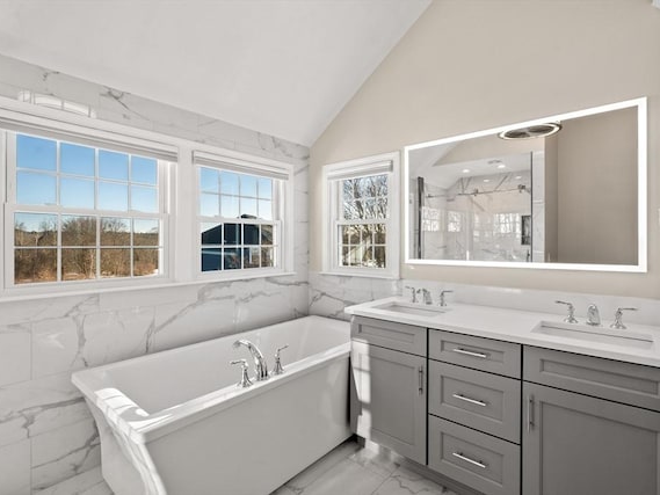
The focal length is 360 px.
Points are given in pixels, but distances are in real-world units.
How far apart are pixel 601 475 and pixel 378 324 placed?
4.22 ft

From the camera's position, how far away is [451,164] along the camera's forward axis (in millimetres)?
2676

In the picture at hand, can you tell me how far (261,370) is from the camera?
6.54 feet

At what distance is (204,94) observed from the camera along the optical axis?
274cm

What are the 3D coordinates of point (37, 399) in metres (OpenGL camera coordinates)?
(-1.67, -0.87, -2.12)

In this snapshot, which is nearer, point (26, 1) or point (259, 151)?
point (26, 1)

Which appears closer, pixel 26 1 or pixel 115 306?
pixel 26 1

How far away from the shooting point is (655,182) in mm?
1861

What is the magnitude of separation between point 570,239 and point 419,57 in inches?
71.6

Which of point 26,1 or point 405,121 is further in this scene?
point 405,121

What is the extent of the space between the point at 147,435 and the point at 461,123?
2654 millimetres

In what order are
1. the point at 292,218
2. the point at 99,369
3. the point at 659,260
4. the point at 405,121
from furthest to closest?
the point at 292,218 > the point at 405,121 > the point at 99,369 > the point at 659,260

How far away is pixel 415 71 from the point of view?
288cm

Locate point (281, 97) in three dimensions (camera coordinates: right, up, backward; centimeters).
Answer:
(-41, 128, -309)

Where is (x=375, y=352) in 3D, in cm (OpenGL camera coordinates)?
(30, -69, -234)

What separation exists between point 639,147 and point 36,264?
357 centimetres

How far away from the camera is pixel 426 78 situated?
2808 millimetres

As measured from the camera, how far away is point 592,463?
1.53 metres

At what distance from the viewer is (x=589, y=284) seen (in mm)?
2071

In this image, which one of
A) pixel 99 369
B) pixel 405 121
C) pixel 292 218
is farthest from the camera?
pixel 292 218

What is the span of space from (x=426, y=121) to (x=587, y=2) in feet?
3.80

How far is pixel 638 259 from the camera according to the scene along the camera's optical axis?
75.6 inches

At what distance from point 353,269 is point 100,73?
2.40m
